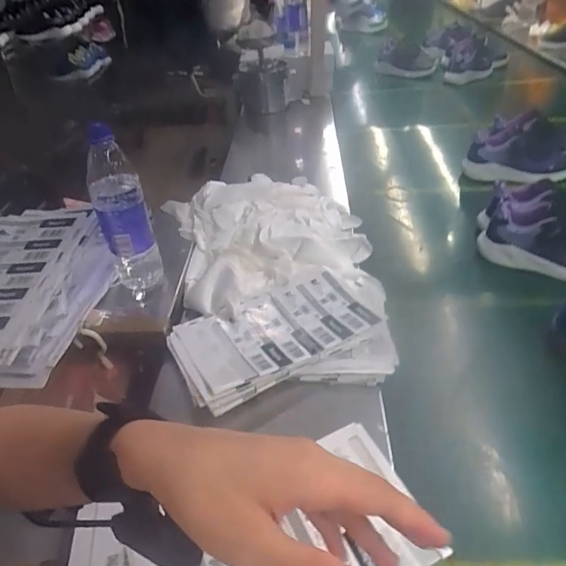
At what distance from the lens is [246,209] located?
762 mm

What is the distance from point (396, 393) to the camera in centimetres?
51.6

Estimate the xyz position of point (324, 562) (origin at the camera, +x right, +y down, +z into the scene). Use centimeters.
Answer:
(1.9, 12.6, 20.4)

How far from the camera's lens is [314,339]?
1.826 ft

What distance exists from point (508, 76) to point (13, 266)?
1633 millimetres

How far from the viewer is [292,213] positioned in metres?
0.750

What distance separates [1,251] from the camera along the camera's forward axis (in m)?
0.604

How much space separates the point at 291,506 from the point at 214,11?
7.967 ft

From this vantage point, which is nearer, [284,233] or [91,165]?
[91,165]

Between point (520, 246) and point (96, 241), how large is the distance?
64.4cm

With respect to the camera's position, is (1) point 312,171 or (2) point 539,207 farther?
(1) point 312,171

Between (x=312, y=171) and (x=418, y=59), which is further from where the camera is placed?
(x=418, y=59)

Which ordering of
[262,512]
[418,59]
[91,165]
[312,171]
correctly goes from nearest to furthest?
[262,512], [91,165], [312,171], [418,59]

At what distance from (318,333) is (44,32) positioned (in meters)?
2.038

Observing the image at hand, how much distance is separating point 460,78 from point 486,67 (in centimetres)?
8.4

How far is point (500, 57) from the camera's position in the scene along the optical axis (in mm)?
1534

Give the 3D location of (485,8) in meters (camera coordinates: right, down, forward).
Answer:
(0.991, -1.339, 2.218)

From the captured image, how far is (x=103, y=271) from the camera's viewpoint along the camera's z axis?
66.1 centimetres

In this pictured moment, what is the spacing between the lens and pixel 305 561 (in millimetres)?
205

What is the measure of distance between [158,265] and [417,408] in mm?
401

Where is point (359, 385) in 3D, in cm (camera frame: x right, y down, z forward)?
(8.9, 11.8, 52.5)

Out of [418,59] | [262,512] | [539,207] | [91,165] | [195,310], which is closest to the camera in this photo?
[262,512]

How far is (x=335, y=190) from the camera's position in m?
1.238
